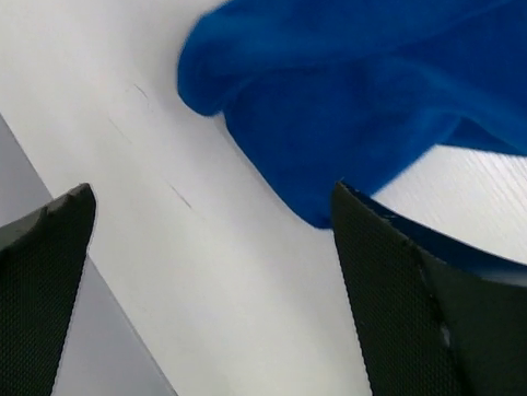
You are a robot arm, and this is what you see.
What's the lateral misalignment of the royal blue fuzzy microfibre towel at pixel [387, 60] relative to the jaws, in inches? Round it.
4 right
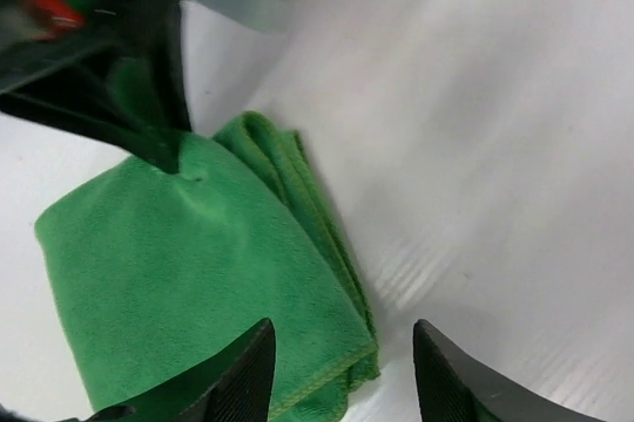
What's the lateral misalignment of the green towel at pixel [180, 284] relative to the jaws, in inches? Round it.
3 left
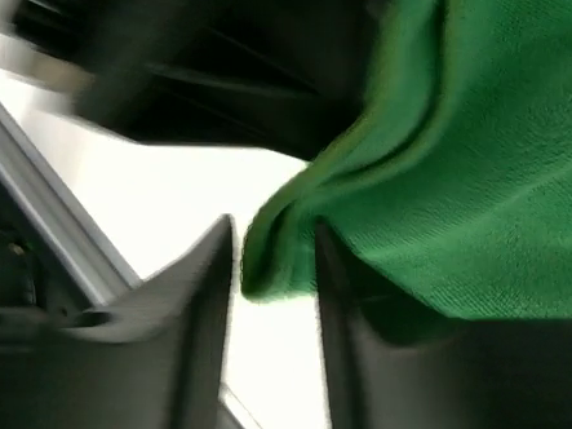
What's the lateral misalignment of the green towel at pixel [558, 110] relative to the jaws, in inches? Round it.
3 right
